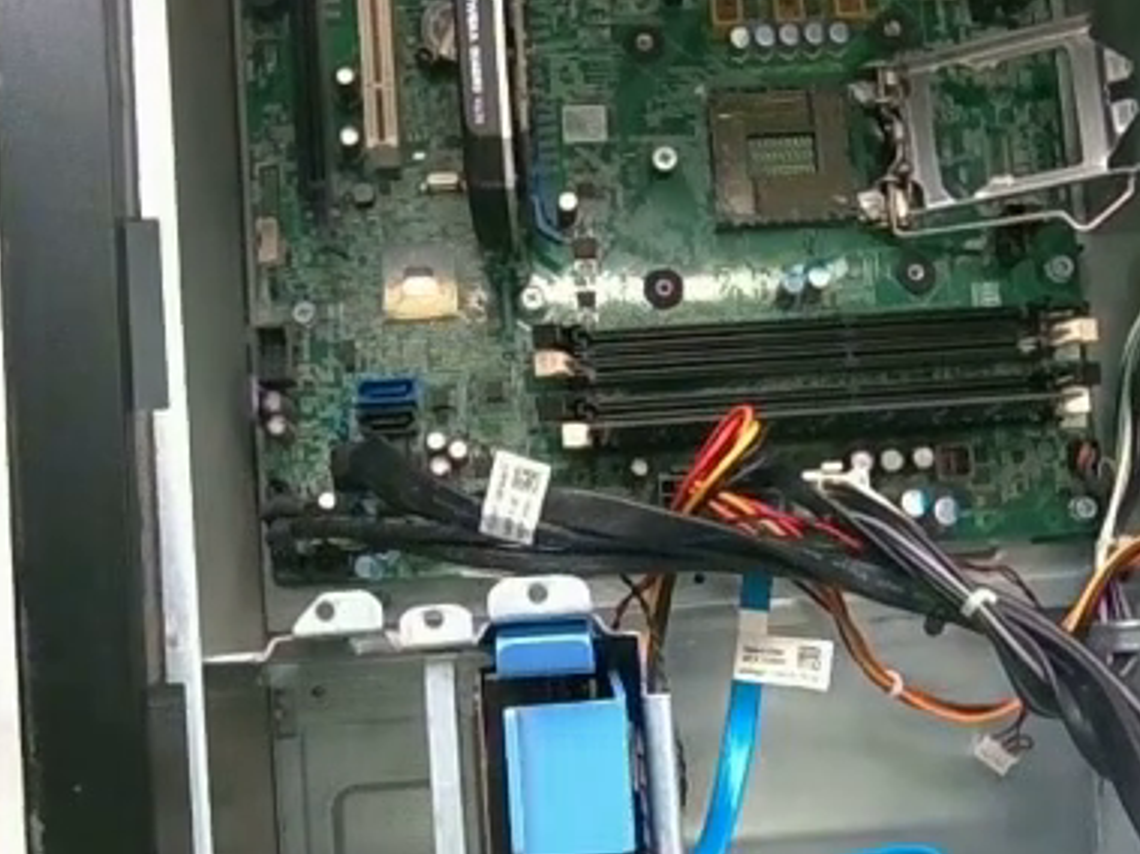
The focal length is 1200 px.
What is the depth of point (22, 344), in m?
0.187
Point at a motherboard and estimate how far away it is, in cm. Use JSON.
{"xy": [645, 142], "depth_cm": 35.3}
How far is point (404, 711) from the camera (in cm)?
35.4
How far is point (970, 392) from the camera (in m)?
0.341
